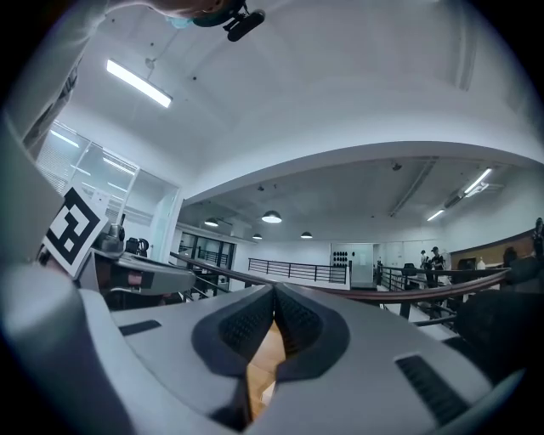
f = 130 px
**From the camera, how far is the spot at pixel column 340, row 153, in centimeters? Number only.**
105

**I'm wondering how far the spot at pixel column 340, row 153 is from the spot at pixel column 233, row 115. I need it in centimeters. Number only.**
226

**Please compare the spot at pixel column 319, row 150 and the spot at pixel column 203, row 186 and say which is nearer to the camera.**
spot at pixel column 319, row 150

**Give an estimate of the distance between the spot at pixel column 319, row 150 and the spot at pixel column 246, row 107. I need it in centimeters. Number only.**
189

